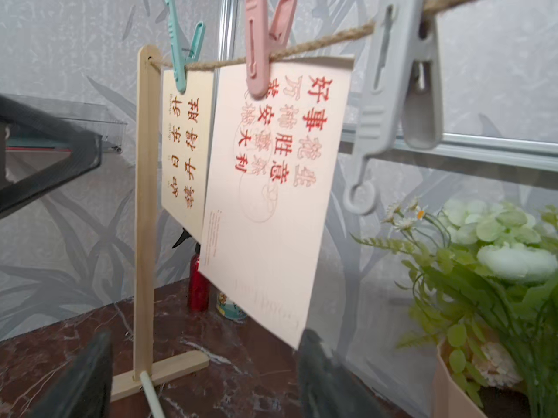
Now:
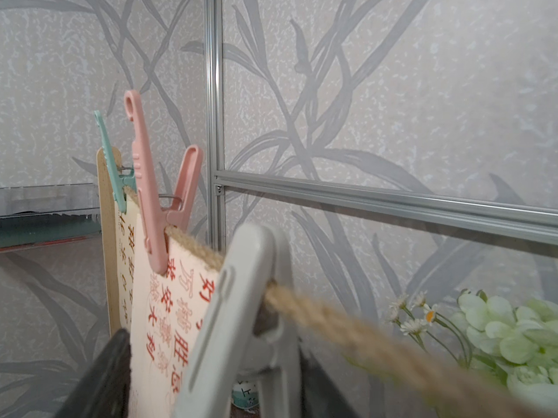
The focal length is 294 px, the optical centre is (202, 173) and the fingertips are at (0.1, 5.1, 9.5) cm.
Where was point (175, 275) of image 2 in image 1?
[278, 91]
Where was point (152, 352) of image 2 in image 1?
[243, 167]
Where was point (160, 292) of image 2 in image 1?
[257, 114]
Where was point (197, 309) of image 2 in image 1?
[304, 105]
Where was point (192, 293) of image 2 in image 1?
[299, 95]
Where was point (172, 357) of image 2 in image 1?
[272, 155]
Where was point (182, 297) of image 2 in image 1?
[286, 104]
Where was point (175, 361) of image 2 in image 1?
[275, 157]
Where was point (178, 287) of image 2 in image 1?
[281, 98]
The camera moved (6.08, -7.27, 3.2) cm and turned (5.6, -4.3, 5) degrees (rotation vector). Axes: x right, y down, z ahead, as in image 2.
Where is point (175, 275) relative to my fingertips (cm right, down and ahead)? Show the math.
In image 1: (278, 91)
Lens distortion: small, but non-square pixels can throw off triangulation
Depth ≈ 13.3 cm
Right of the camera ≈ -1.3 cm
Down from the camera ≈ 4.3 cm
From the fingertips = (right, down, depth) - fingertips = (-1.3, 4.3, 13.3) - (0.1, 5.1, 9.5) = (-1.4, -0.8, 3.8) cm
If I closed now, would that point be between the fingertips? no
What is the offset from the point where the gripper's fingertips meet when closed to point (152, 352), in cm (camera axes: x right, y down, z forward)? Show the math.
In image 1: (243, 167)
Lens distortion: small, but non-square pixels can throw off triangulation
Depth ≈ 15.6 cm
Right of the camera ≈ -2.7 cm
Down from the camera ≈ 8.9 cm
From the fingertips = (right, down, depth) - fingertips = (-2.7, 8.9, 15.6) - (0.1, 5.1, 9.5) = (-2.8, 3.8, 6.1) cm
If I closed now, would that point be between the fingertips? no
